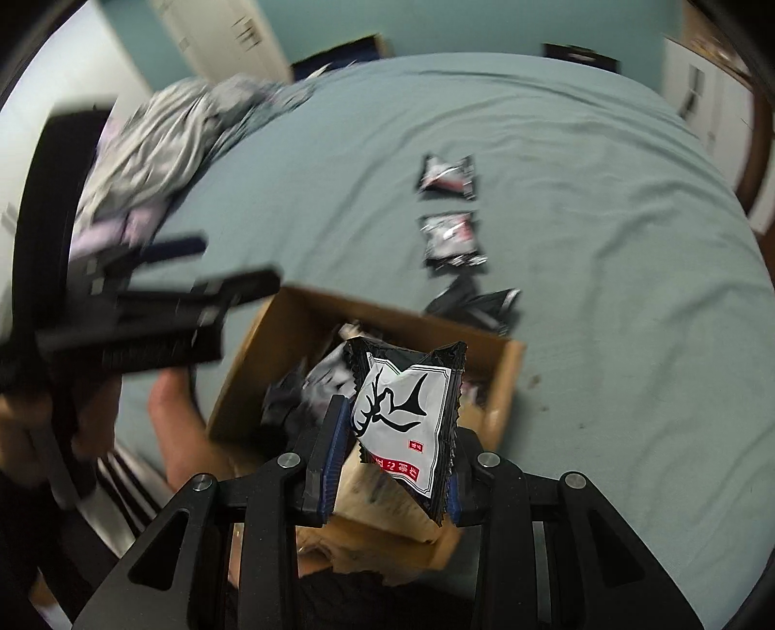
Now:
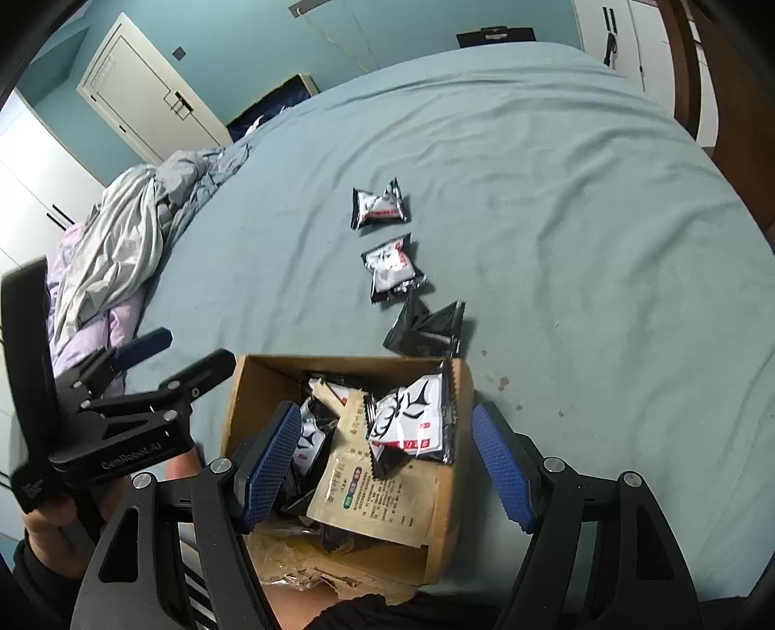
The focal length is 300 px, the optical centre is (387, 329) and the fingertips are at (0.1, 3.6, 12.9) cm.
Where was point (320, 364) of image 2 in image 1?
[361, 312]
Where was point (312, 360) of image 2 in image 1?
[354, 306]
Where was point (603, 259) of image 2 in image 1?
[646, 296]
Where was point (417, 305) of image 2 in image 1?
[469, 283]
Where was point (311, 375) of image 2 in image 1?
[347, 320]
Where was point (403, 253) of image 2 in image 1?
[468, 227]
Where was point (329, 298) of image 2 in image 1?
[374, 252]
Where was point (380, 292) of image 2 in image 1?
[434, 259]
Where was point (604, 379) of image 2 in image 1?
[624, 405]
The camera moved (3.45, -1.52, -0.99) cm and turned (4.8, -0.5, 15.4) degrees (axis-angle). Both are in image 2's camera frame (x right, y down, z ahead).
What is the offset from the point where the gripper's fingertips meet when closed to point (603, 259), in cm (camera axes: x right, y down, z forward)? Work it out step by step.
Match in image 1: (646, 296)
Lens distortion: too large to triangulate
Estimated depth ≈ 20.6 cm
Right of the camera ≈ 18.9 cm
Down from the camera ≈ -6.0 cm
From the fingertips = (right, down, depth) − fingertips = (18.9, -6.0, 20.6) − (0.1, 3.6, 12.9) = (18.8, -9.6, 7.7) cm
Between the fingers? no
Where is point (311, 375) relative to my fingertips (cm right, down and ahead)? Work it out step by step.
Match in image 1: (347, 320)
Lens distortion: small
Without the rotation = (347, 320) rotated by (-4.8, 0.5, -15.4) degrees = (352, 355)
Shift in x = 352 − 311 = 41 px
Pixels from centre = 352 − 387 = -35 px
Depth = (focal length × move right − pixels from centre × move ahead) ÷ shift = (300 × 3.45 − (-35) × (-0.99)) ÷ 41 = (1035 − 34.65) ÷ 41 = 1000.35 ÷ 41 = 24.4 cm
Right of the camera ≈ -6.3 cm
Down from the camera ≈ 3.9 cm
From the fingertips = (right, down, depth) − fingertips = (-6.3, 3.9, 24.4) − (0.1, 3.6, 12.9) = (-6.4, 0.3, 11.5) cm
Between the fingers? no
